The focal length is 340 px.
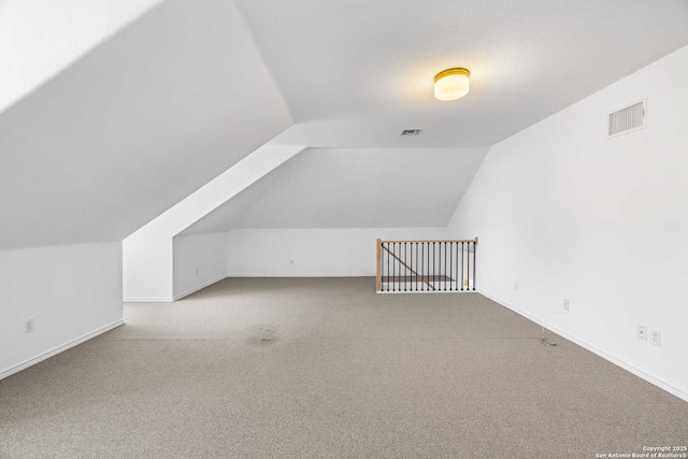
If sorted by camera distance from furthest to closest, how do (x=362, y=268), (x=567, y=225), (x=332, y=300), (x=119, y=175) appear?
(x=362, y=268), (x=332, y=300), (x=567, y=225), (x=119, y=175)

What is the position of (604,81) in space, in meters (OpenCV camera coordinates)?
(2.29, -1.30, 2.99)

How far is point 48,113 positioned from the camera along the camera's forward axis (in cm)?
185

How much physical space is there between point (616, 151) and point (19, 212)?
4.80 m

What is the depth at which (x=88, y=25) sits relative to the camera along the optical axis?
5.41 ft

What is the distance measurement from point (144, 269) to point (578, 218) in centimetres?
590

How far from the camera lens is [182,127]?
2.84 m

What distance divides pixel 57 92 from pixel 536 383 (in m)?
3.61

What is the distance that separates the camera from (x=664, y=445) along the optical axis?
1.88m

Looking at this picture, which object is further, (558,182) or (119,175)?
(558,182)

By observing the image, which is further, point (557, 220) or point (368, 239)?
point (368, 239)

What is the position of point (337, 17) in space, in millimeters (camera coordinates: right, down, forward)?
(-42, -1268, 2039)

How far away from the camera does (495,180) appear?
537 cm

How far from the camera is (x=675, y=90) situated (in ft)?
8.20

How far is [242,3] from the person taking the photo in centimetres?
188

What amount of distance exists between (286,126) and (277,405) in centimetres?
297

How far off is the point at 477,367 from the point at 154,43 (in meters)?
3.27

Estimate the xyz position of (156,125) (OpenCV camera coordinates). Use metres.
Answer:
(-1.42, -0.79, 2.58)

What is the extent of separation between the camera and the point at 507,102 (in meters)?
3.49

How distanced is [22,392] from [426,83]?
13.0 ft

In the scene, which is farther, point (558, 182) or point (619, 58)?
point (558, 182)

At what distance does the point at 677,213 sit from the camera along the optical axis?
2479 millimetres

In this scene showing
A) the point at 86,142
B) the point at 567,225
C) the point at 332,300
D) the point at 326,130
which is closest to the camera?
the point at 86,142
